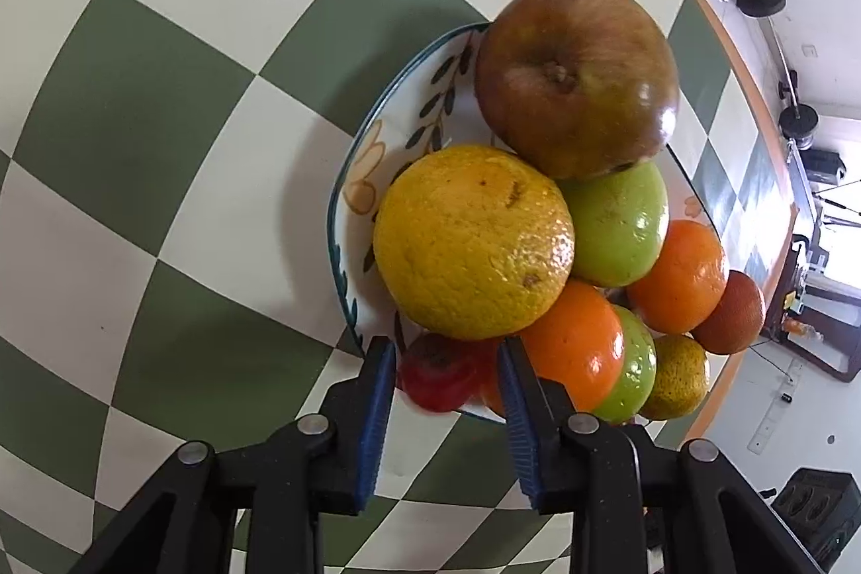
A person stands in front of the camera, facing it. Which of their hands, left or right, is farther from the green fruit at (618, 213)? right
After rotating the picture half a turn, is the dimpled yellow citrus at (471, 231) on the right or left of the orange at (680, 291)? right
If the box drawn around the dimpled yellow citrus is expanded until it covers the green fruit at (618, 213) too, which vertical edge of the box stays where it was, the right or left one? left
